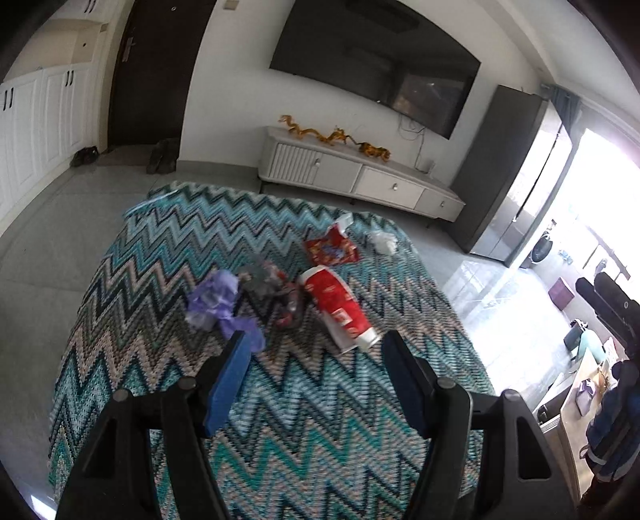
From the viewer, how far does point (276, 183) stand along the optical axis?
1467 mm

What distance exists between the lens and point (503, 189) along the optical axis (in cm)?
156.3

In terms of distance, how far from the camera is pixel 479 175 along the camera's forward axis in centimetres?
179.1

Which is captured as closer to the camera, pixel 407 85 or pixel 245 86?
pixel 245 86

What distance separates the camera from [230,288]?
0.787 feet

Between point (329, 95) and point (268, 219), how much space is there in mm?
1408

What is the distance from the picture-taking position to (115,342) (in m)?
0.185

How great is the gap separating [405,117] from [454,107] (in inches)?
19.31

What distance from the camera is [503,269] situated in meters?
2.191

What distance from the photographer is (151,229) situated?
320 mm

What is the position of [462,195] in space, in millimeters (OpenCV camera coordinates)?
(1405, -719, 1987)

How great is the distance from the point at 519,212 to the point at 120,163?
3.555 m

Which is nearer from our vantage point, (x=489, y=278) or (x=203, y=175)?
(x=203, y=175)

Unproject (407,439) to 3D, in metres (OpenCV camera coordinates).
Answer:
(0.102, 0.191, 0.214)

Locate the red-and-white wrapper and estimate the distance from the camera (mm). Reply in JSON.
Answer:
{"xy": [340, 308], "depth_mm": 283}

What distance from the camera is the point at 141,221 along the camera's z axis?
321 millimetres

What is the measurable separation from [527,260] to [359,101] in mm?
3011

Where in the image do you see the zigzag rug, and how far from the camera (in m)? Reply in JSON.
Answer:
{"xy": [280, 420], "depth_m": 0.200}

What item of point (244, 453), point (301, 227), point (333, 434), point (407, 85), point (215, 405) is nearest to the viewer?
point (215, 405)
